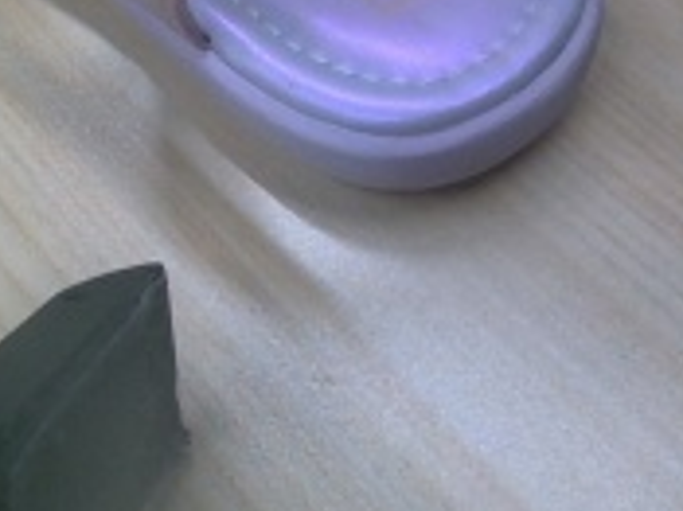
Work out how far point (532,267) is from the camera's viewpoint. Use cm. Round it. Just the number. 11
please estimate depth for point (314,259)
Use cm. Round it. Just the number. 11
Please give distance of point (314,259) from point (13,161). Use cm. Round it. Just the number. 5
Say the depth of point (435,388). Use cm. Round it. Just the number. 10
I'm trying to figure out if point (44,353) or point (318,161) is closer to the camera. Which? point (44,353)
